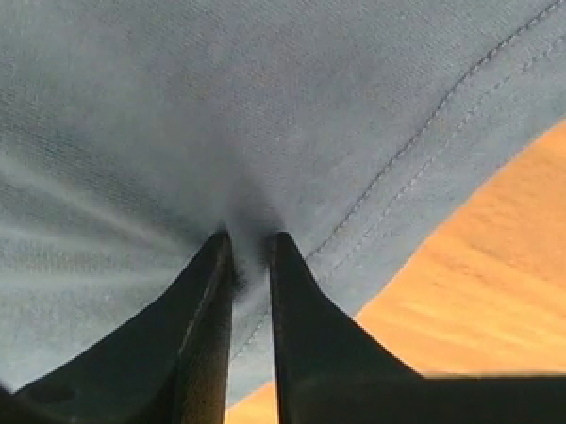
Prompt: Which lies at the greater depth: the surface at <80, 185> or the surface at <17, 364>?
Response: Between the surface at <80, 185> and the surface at <17, 364>, the object deeper in the scene is the surface at <17, 364>.

Prompt: What is the depth separation between the surface at <304, 334> and the surface at <306, 48>, the farther of the two in cm?
Response: The extra depth of the surface at <306, 48> over the surface at <304, 334> is 3.3 cm.

Prompt: Compute the depth of the surface at <197, 68> in camera coordinates. I need it in cm.
Response: The depth of the surface at <197, 68> is 12.7 cm.

Prompt: Report the depth value at the surface at <119, 51>. I need it in cm.
Response: Relative to the camera, the surface at <119, 51> sits at a depth of 12.2 cm.

Prompt: How far does the camera sit from the surface at <555, 176> in cm?
Response: The surface at <555, 176> has a depth from the camera of 15.7 cm.

Prompt: So how far is the surface at <80, 185> from the surface at <306, 48> in cm?
Response: The surface at <306, 48> lies at a distance from the surface at <80, 185> of about 4.9 cm.

Prompt: How far do you reckon the surface at <304, 334> is from the surface at <17, 364> in cm?
Response: The surface at <304, 334> and the surface at <17, 364> sit about 10.2 cm from each other.

